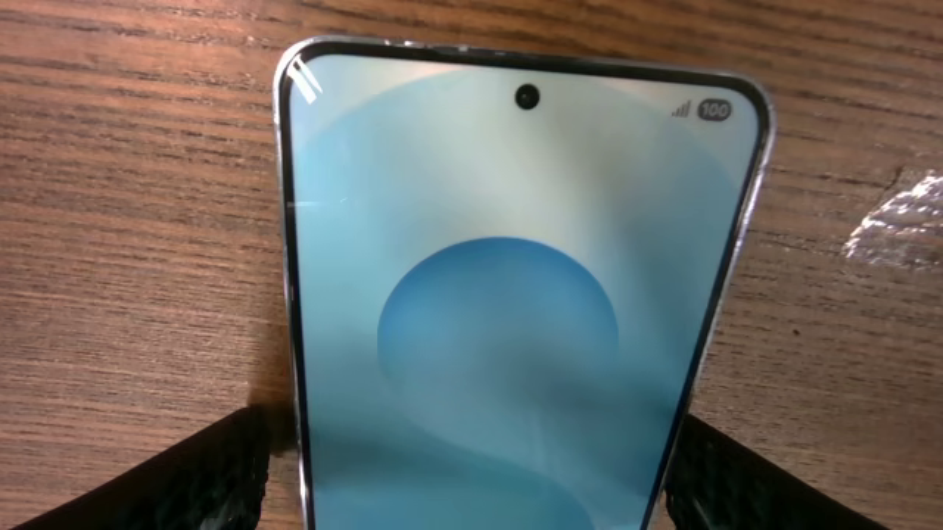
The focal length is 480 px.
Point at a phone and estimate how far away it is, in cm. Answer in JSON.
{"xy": [519, 186], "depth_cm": 7.2}
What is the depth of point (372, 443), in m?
0.09
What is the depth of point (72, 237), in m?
0.08
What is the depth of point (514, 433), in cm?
8.7
